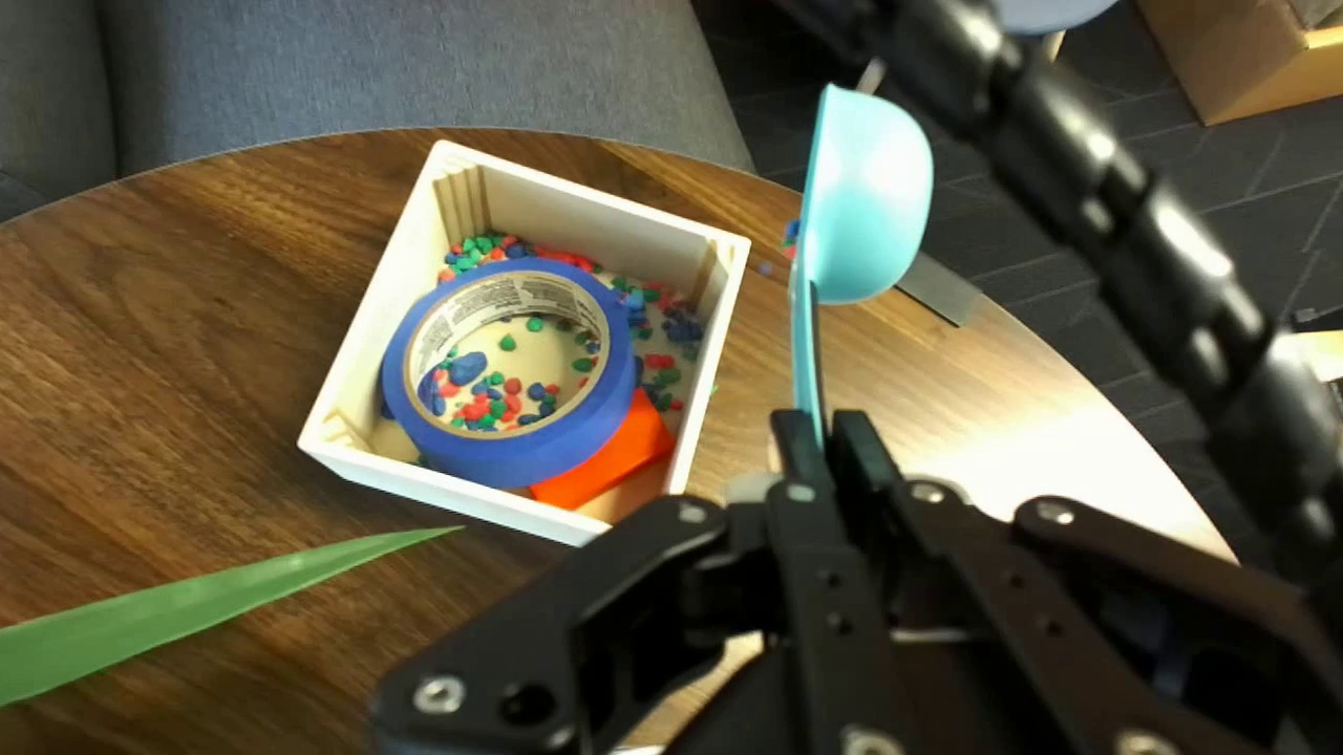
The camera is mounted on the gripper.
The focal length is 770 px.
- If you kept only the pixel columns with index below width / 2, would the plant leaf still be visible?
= yes
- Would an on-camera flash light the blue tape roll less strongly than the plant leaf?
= yes
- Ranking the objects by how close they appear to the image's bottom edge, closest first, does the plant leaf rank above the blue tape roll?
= yes
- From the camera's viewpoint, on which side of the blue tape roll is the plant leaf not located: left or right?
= right
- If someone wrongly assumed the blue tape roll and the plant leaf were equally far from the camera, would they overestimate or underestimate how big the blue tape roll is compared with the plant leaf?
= underestimate
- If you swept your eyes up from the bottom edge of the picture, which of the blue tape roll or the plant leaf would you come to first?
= the plant leaf
